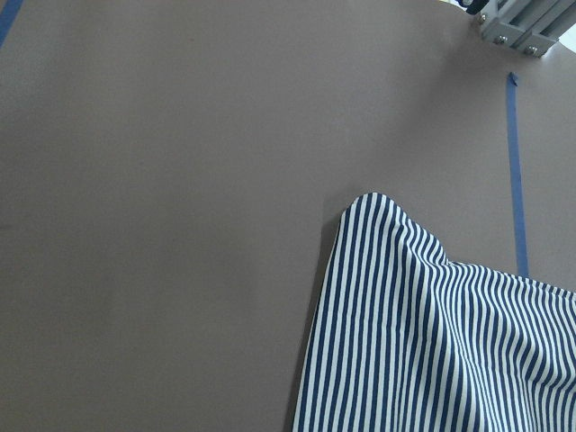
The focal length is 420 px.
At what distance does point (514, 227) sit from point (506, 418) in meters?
0.140

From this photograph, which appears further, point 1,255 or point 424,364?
point 424,364

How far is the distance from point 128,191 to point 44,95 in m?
0.085

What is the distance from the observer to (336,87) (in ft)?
1.076

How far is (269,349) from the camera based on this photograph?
9.89 inches

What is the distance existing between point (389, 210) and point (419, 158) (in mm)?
62

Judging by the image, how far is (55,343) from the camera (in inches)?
8.89

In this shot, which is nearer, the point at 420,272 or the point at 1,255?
the point at 1,255

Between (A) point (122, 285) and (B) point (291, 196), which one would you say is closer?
(A) point (122, 285)

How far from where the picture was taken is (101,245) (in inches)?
9.74

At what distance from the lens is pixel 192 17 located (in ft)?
1.039

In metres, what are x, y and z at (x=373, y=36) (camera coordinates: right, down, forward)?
(0.072, -0.155, 0.355)

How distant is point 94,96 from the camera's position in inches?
10.92

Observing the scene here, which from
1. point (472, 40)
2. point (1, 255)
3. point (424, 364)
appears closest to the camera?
point (1, 255)

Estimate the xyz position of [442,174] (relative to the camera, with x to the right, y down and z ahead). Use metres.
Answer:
(0.120, -0.034, 0.326)

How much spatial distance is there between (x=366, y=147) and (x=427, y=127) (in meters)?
0.060

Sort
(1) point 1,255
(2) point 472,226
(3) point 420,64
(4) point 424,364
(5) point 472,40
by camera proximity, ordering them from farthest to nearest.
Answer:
(5) point 472,40 → (3) point 420,64 → (2) point 472,226 → (4) point 424,364 → (1) point 1,255

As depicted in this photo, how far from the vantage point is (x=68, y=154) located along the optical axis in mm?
261

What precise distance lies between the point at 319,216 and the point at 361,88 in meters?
0.117

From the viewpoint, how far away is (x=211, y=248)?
262 mm

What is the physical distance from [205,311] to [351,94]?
199 millimetres

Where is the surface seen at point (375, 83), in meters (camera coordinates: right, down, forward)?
(0.071, -0.110, 0.339)

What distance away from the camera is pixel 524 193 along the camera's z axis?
0.339m
